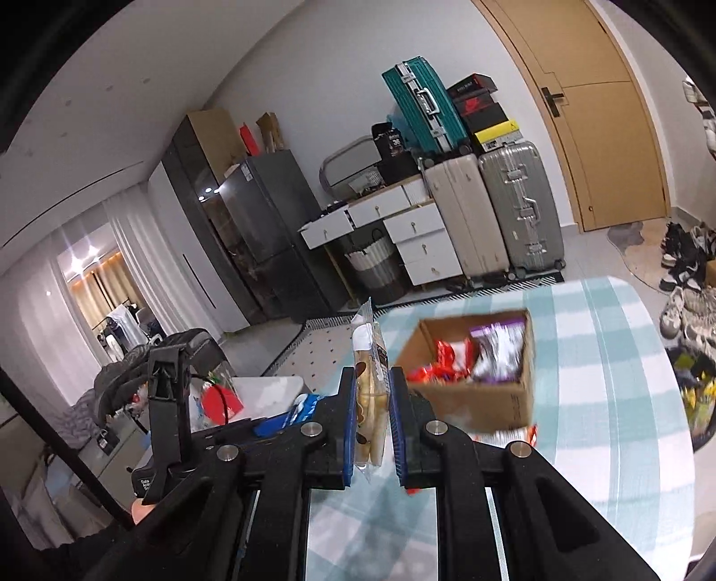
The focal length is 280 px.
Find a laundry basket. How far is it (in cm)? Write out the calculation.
Position in the image: (376, 265)
Edge pixels: (368, 245), (395, 300)
Span in the image = sqrt((395 - 368)^2 + (300 - 245)^2) = 61 px
Actual span ≈ 48.3 cm
Distance = focal length * actual span / span in the image = 280 * 48.3 / 61 = 221.7 cm
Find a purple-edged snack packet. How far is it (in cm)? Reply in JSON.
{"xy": [500, 342], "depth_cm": 40.3}
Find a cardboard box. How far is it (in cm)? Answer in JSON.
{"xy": [475, 406], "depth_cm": 34.6}
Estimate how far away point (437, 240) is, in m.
1.742
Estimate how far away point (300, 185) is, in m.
2.310
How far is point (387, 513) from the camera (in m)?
0.319
